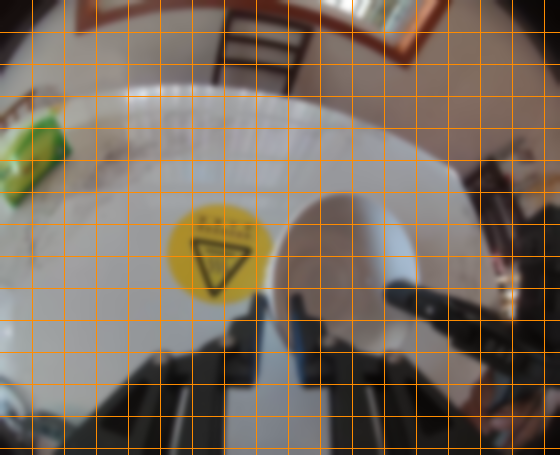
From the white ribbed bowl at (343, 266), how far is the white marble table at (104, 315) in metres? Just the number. 0.211
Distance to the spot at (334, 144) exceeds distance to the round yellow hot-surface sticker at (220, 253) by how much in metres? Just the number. 0.126
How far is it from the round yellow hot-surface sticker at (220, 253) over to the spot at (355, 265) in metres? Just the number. 0.118
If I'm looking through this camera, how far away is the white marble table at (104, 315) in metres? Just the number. 0.134
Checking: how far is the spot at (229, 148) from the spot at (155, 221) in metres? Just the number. 0.131
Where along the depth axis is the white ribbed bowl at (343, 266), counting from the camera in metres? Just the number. 0.169
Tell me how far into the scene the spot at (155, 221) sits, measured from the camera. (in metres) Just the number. 0.184
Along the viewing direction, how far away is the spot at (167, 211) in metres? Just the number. 0.192
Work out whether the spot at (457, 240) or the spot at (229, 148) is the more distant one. spot at (457, 240)
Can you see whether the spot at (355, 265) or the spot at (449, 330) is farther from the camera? spot at (355, 265)
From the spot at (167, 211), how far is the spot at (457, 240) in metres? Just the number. 0.504
